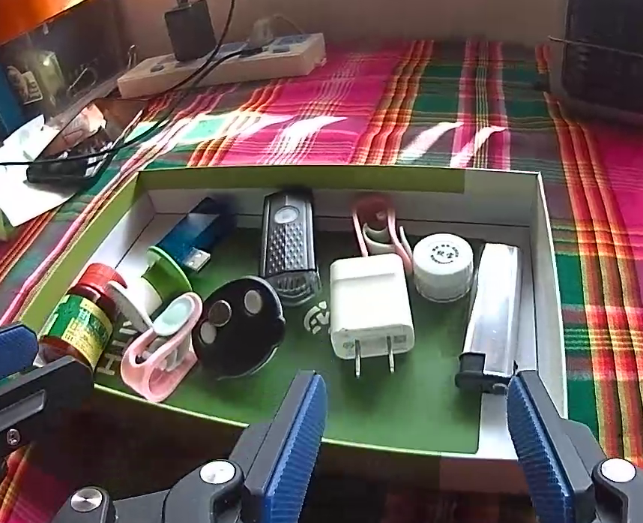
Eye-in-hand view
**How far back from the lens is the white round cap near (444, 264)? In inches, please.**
7.6 in

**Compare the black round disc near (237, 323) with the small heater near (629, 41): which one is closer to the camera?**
the black round disc

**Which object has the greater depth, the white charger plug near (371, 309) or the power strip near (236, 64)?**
the power strip

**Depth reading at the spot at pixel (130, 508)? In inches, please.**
3.0 in

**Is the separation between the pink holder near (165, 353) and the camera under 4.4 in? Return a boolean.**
false

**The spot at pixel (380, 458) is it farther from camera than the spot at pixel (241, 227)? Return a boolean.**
false

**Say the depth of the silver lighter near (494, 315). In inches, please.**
7.1 in

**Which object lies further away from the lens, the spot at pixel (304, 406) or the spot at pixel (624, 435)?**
the spot at pixel (624, 435)

